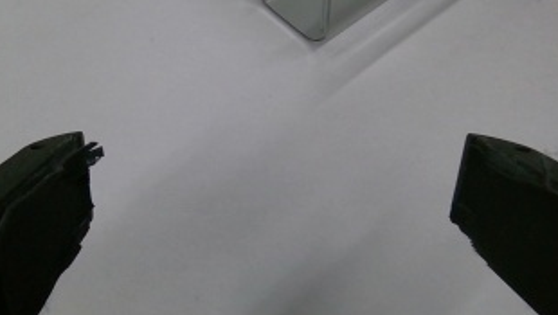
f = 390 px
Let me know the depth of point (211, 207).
16.9 cm
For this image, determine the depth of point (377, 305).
15.0 cm
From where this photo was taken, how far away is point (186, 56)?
20.7 cm
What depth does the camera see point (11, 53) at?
21.7 cm
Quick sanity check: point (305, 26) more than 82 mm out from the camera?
yep
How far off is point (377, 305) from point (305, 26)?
13.7 cm
